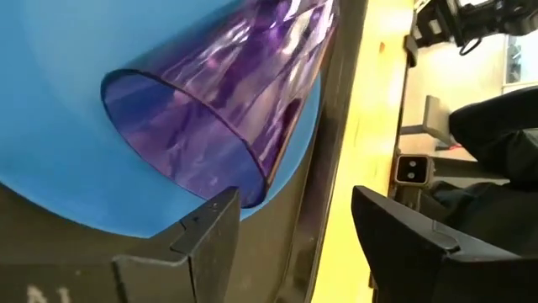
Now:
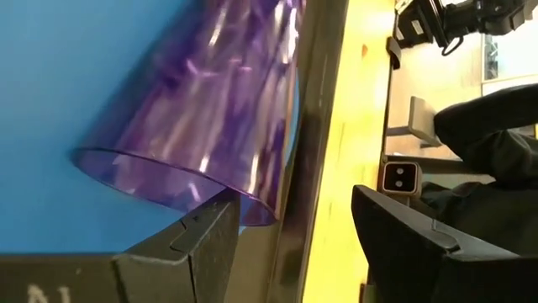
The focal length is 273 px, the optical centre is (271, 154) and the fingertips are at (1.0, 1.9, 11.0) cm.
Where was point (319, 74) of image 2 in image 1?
[336, 72]
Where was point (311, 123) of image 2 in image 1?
[328, 129]
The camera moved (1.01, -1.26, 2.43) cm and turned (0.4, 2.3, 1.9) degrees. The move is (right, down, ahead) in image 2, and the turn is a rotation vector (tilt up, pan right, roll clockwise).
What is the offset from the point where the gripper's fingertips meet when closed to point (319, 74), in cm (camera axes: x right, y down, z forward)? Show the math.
In image 1: (336, 72)
Lens distortion: small
Corrected for the turn = (336, 72) rotated by (-0.4, -2.3, -1.9) degrees = (322, 73)
Disparity in x = 322 - 319 = 3 px, too small to triangulate
Estimated depth ≈ 28.2 cm
Right of the camera = (x - centre x) * depth / focal length = (319 - 271) * 28.2 / 273 = 5.0 cm
Down from the camera = (y - centre y) * depth / focal length = (74 - 154) * 28.2 / 273 = -8.3 cm
Offset = (right, down, depth) - fingertips = (5.0, -8.3, 28.2) - (1.0, 1.9, 11.0) = (4.0, -10.2, 17.2) cm
Between the fingers? no
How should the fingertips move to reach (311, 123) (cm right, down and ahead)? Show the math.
In image 1: (328, 129)
Lens distortion: small
Corrected for the turn = (328, 129) rotated by (-0.4, -2.3, -1.9) degrees = (316, 129)
Disparity in y = 129 - 123 = 6 px, too small to triangulate
Estimated depth ≈ 26.7 cm
Right of the camera = (x - centre x) * depth / focal length = (311 - 271) * 26.7 / 273 = 3.9 cm
Down from the camera = (y - centre y) * depth / focal length = (123 - 154) * 26.7 / 273 = -3.0 cm
Offset = (right, down, depth) - fingertips = (3.9, -3.0, 26.7) - (1.0, 1.9, 11.0) = (2.9, -4.9, 15.7) cm
Between the fingers? no
